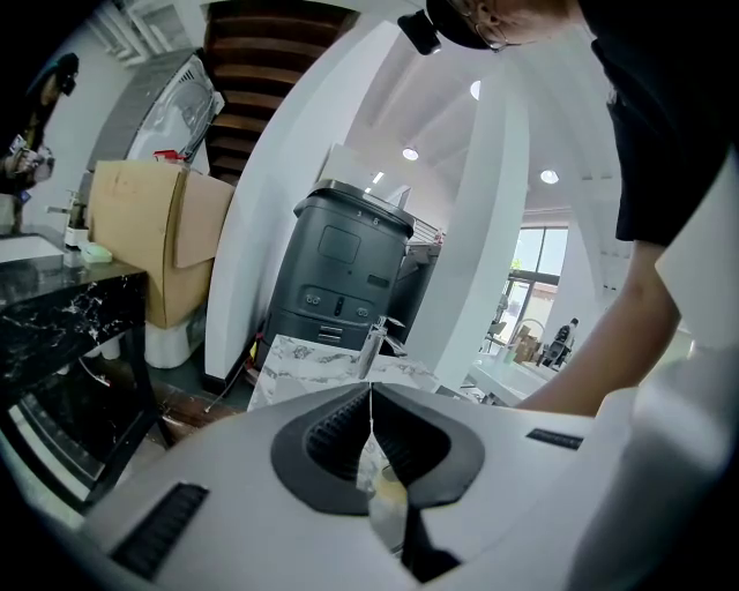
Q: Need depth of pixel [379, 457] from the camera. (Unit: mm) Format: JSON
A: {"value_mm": 321}
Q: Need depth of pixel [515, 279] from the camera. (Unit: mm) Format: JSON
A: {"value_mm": 4735}
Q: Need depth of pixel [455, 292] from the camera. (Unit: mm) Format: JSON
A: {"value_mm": 609}
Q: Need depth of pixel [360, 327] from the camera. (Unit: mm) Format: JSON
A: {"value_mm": 810}
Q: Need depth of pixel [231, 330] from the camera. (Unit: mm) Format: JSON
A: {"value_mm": 606}
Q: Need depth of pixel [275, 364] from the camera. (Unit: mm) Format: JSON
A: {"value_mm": 297}
